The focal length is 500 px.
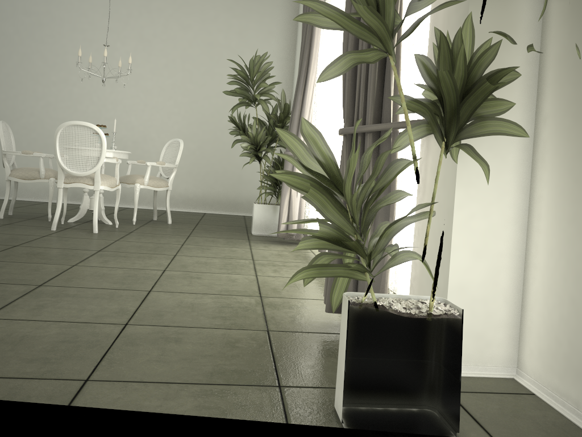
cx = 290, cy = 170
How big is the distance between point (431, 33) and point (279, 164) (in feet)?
11.3

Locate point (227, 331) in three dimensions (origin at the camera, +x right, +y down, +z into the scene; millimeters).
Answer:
(-277, 700, 2192)

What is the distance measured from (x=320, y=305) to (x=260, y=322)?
52 cm

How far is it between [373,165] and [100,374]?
4.50 feet

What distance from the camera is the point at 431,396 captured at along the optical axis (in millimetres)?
1581

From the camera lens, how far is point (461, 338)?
1441mm

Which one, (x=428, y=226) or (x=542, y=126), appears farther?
(x=542, y=126)

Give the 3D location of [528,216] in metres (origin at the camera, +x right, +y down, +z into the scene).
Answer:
(0.92, 0.18, 1.94)

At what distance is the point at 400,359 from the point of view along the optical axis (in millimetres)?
1574

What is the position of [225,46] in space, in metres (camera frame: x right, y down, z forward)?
(-1.06, -2.02, 8.17)

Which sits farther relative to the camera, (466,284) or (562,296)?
(466,284)

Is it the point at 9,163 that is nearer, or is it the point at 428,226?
the point at 428,226

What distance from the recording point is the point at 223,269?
3543 mm

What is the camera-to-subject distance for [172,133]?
8.07m

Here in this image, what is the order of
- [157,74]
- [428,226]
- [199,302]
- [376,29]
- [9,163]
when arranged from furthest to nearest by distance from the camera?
1. [157,74]
2. [9,163]
3. [199,302]
4. [376,29]
5. [428,226]

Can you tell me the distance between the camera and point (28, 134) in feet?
25.7

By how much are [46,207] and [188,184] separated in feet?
6.90

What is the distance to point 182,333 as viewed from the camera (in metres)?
2.12

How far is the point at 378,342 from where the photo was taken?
5.14 feet

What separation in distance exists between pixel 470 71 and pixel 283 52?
686cm

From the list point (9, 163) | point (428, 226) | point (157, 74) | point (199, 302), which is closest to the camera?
point (428, 226)

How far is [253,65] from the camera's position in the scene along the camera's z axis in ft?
18.2

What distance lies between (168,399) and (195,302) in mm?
1130
